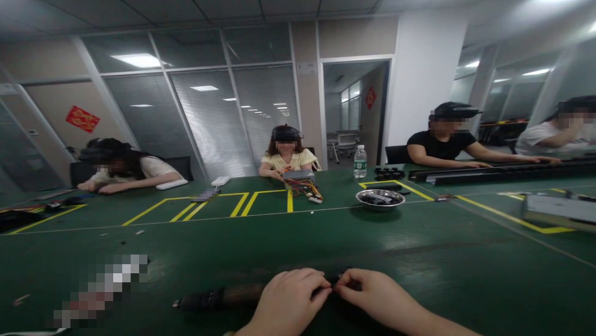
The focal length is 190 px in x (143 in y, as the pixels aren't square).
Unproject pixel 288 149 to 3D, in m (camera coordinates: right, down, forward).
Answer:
(-0.073, -0.168, 1.371)

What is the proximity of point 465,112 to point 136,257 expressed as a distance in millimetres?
1766

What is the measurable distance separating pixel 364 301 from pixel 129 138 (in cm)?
406.4

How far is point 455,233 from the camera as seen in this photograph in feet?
1.533

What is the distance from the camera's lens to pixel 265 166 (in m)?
1.383

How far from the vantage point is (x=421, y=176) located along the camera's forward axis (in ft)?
2.964

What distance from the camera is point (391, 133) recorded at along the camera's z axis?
2.991 m

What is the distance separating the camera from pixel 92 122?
3244 millimetres

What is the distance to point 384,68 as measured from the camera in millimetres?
2711

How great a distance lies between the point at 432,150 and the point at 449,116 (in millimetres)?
357

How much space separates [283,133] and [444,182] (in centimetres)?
97.4

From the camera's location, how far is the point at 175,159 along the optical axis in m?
1.639

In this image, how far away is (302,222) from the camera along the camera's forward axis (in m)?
0.568

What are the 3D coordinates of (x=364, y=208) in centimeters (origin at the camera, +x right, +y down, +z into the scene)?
(24.2, 19.5, 66.1)

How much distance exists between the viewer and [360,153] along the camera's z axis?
101.7cm

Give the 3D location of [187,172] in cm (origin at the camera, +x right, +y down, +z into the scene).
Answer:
(-98.6, 5.5, 167.6)

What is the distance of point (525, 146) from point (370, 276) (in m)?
2.296
